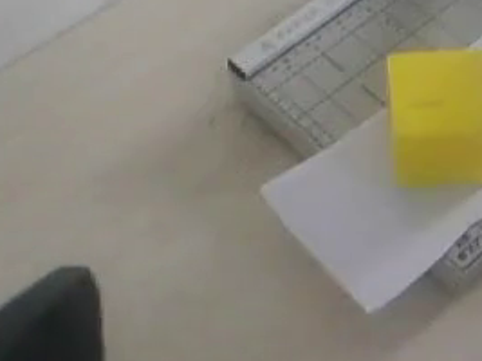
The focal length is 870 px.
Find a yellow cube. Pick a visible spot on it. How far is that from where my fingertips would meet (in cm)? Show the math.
Where the fingertips would meet: at (336, 337), depth: about 12.1 cm
Yellow cube: at (444, 105), depth: about 50.7 cm
Ahead = object depth - fingertip depth = 50.7 - 12.1 = 38.6 cm
Right of the fingertips: about 6.3 cm
Down from the fingertips: about -4.5 cm
Total distance = sqrt(ahead^2 + right^2 + down^2) = sqrt(38.6^2 + 6.3^2 + (-4.5)^2) = 39.4 cm
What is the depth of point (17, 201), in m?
0.603
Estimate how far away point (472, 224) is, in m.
0.530
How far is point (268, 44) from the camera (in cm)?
61.2
